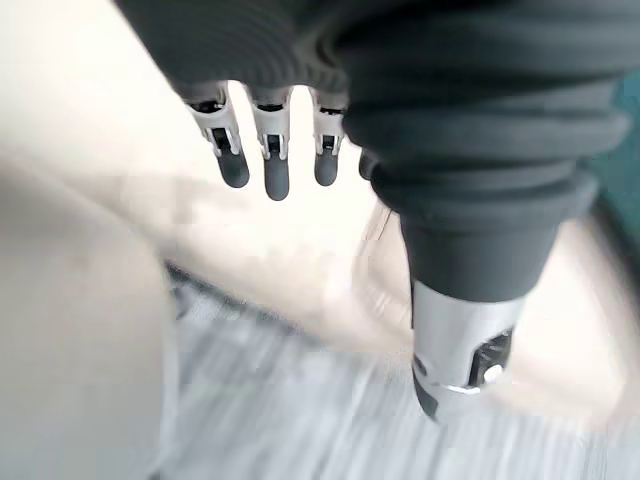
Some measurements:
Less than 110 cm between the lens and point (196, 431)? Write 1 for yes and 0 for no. 1
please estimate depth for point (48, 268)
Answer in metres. Roughly 0.168 m.
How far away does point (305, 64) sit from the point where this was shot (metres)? Roughly 0.067 m.
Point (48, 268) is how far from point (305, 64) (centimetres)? Roughly 18.9 cm.
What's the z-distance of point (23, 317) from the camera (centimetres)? Roughly 15.8 cm.
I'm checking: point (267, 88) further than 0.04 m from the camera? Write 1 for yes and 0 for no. 1
